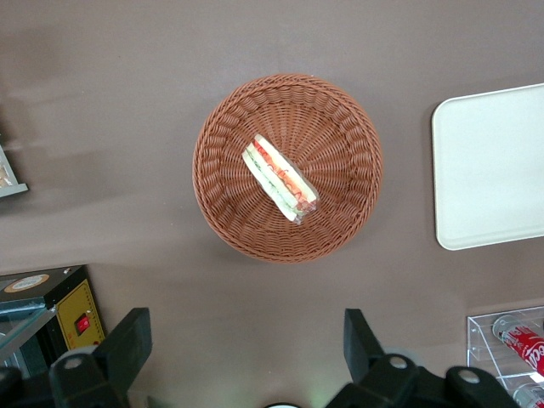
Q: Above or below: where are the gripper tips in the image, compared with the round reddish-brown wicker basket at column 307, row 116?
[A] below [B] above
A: A
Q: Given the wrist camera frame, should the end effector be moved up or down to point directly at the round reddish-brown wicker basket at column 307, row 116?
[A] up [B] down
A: A
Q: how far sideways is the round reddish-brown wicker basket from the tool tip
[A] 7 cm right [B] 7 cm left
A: A
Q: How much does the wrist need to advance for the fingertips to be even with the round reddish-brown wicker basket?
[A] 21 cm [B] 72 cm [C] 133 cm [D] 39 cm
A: D
